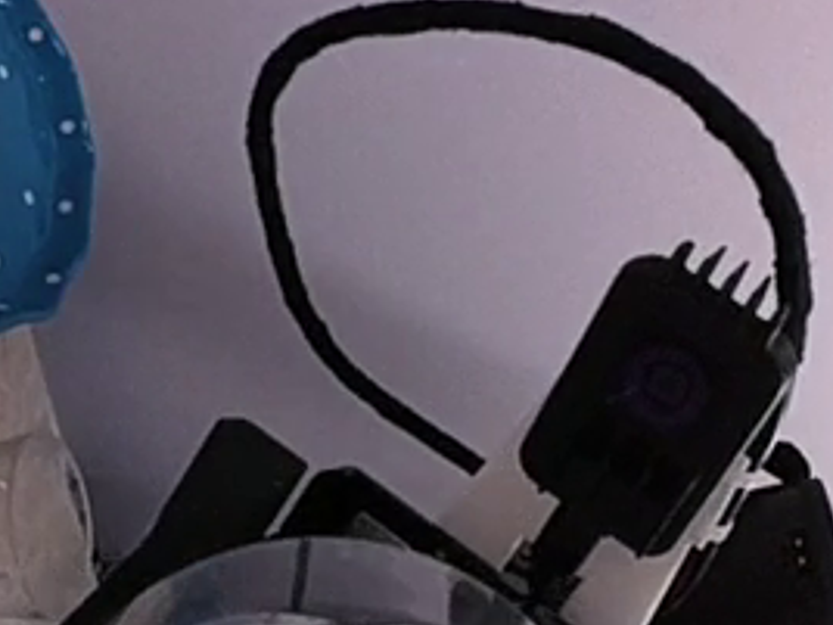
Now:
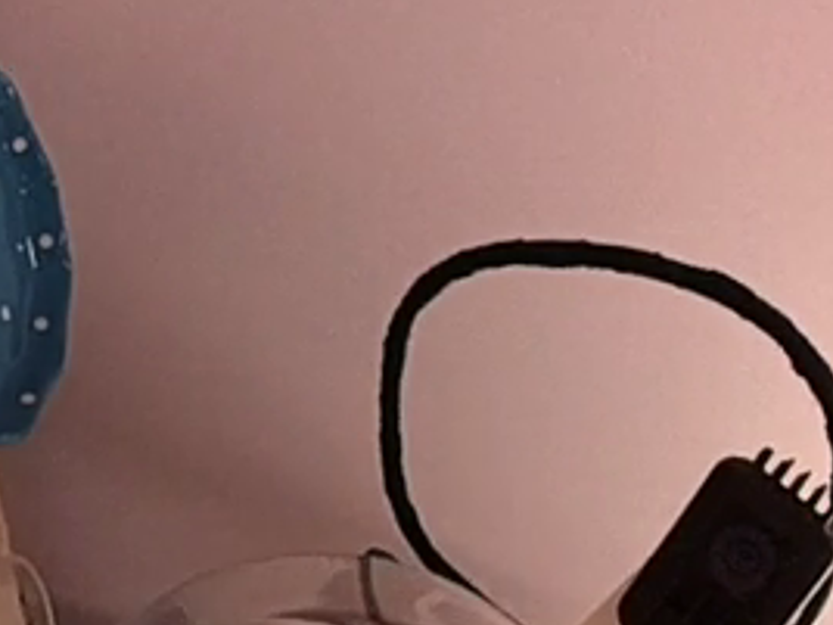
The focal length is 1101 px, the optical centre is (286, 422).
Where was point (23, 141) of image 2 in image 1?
[38, 31]
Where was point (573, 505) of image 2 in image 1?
hidden
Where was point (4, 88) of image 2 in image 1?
out of view
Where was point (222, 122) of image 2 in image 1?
[246, 6]
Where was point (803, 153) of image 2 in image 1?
out of view
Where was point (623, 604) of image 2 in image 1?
moved
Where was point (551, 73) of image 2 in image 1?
out of view
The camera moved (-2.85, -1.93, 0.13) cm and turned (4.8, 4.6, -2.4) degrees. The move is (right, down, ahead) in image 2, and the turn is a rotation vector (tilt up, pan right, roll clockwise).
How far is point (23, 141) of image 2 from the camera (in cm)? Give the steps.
Same point in image 1: (38, 31)
Lens distortion: too large to triangulate
Estimated depth ≈ 52.3 cm
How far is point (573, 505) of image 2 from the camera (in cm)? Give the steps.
Same point in image 1: hidden, so can't triangulate
Estimated depth ≈ 71.0 cm
